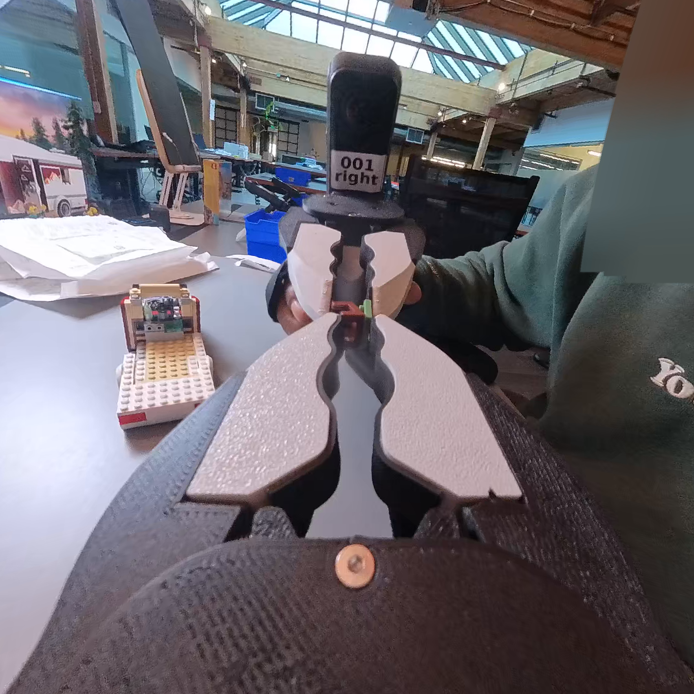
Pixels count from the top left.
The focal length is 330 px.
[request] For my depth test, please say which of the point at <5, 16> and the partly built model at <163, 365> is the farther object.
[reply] the point at <5, 16>
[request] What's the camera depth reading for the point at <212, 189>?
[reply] 106 cm
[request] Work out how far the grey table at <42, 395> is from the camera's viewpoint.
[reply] 27 cm
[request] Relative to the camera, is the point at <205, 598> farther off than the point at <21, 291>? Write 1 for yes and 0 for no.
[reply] 0
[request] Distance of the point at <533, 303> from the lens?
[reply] 36 cm
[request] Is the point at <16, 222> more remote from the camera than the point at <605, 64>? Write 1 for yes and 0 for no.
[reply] 0
